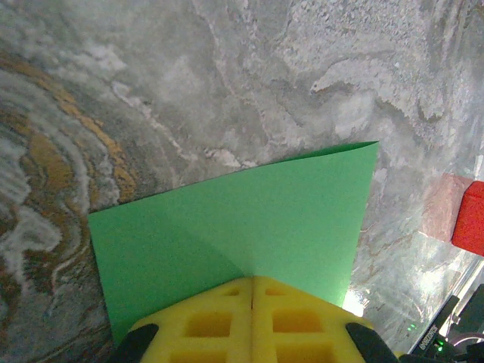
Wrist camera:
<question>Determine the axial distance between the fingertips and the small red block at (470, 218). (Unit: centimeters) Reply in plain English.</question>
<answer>The approach-axis offset between the TCP and the small red block at (470, 218) is 15.8 centimeters.</answer>
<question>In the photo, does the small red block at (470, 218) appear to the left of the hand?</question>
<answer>No</answer>
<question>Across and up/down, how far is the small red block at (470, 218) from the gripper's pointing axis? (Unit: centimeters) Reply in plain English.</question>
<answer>Aligning the claw with the small red block at (470, 218) in the gripper's own frame takes 20.0 centimeters right and 7.2 centimeters down.</answer>
